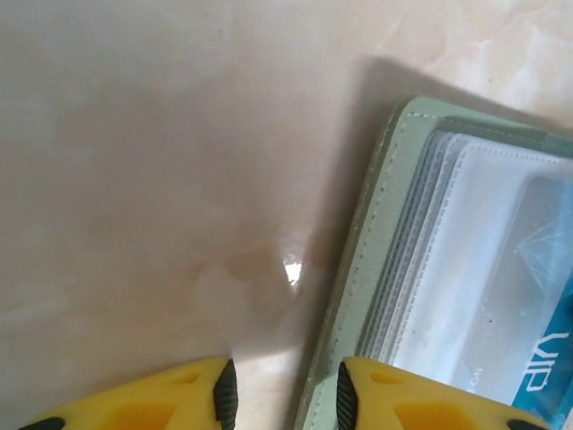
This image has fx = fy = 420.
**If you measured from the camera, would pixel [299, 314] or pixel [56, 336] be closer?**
pixel [56, 336]

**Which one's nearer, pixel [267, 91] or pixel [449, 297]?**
pixel [267, 91]

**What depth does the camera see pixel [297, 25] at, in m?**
~0.073 metres

